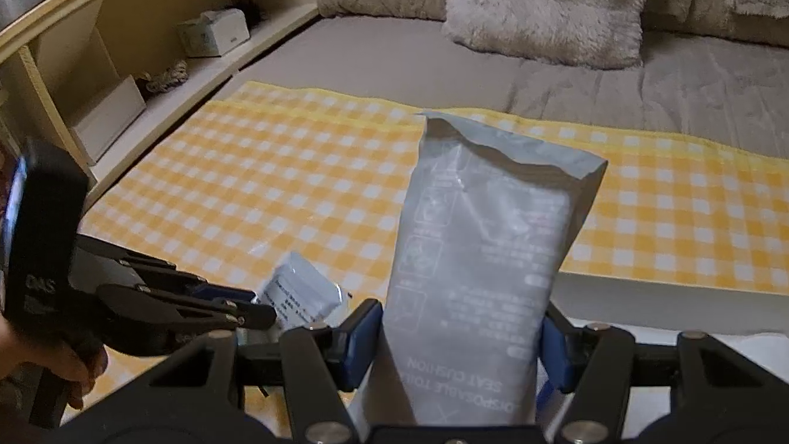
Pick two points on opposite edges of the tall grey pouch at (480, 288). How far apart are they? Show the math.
Physical size ≈ 4.4 cm
Edges: (392, 267), (546, 304)
Size in pixels = sqrt((546 - 392)^2 + (304 - 267)^2) = 158 px
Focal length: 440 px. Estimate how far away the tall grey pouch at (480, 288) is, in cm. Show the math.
Depth = focal length * physical size / size in pixels = 440 * 4.4 / 158 = 12.3 cm
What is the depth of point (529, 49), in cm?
66.9
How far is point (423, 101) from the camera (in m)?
0.618
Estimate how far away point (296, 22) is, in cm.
87.5
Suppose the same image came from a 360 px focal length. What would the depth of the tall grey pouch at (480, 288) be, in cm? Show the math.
Depth = focal length * physical size / size in pixels = 360 * 4.4 / 158 = 10.0 cm
